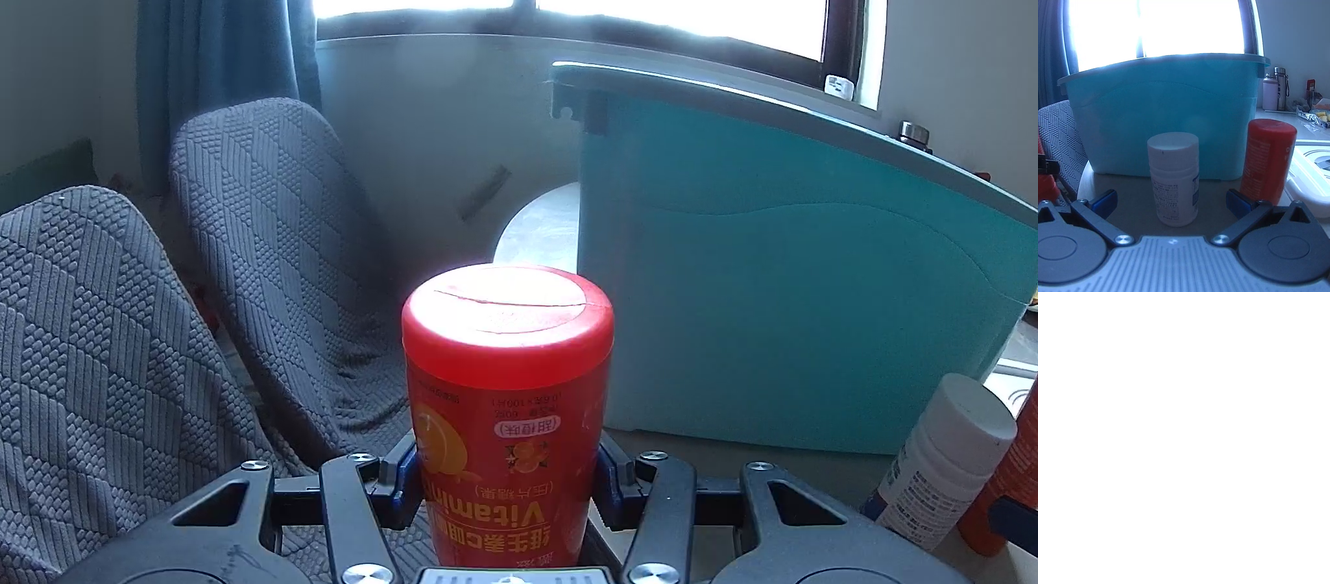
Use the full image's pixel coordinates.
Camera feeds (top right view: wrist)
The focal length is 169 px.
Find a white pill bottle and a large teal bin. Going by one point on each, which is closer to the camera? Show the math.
White pill bottle: at (1174, 183), depth ≈ 14.3 cm
Large teal bin: at (1165, 114), depth ≈ 20.0 cm
Compare the depths: 14.3 < 20.0
Answer: white pill bottle
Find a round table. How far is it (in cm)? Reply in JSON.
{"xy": [1133, 190], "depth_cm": 23.0}
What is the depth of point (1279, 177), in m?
0.13
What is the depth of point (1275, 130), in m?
0.12
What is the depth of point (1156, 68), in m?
0.17
